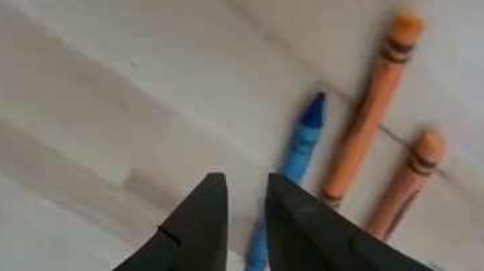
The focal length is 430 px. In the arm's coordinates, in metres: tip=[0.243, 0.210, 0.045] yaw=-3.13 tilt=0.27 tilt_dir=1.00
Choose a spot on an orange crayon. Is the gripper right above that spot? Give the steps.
Orange crayon: pixel (406, 32)
Going straight down, the gripper lands at: (264, 102)
Offset right in the image ≈ 0.040 m
Offset up in the image ≈ 0.028 m
Image right, in the arm's axes = (cos(yaw), sin(yaw)) = (cos(-3.13), sin(-3.13)) = (-1.000, -0.012)
Image up, in the arm's axes = (-sin(yaw), cos(yaw)) = (0.012, -1.000)
Move = offset right × image right + offset up × image up = 0.040 × (-1.000, -0.012) + 0.028 × (0.012, -1.000) = (-0.040, -0.028) m
Target = tip + move = (0.243, 0.210) + (-0.040, -0.028) = (0.203, 0.182) m
Length of the move = √((-0.040)² + (-0.028)²) = 0.049 m
Lined up (within 0.02 m)? 0.049 ≥ 0.02, so no
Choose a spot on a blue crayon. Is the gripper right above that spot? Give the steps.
Blue crayon: pixel (309, 129)
Going straight down, the gripper lands at: (264, 102)
Offset right in the image ≈ 0.016 m
Offset up in the image ≈ -0.007 m
Image right, in the arm's axes = (cos(yaw), sin(yaw)) = (cos(-3.13), sin(-3.13)) = (-1.000, -0.012)
Image up, in the arm's axes = (-sin(yaw), cos(yaw)) = (0.012, -1.000)
Move = offset right × image right + offset up × image up = 0.016 × (-1.000, -0.012) + (-0.007) × (0.012, -1.000) = (-0.016, 0.007) m
Target = tip + move = (0.243, 0.210) + (-0.016, 0.007) = (0.227, 0.217) m
Length of the move = √((-0.016)² + 0.007²) = 0.017 m
Lined up (within 0.02 m)? 0.017 < 0.02, so yes
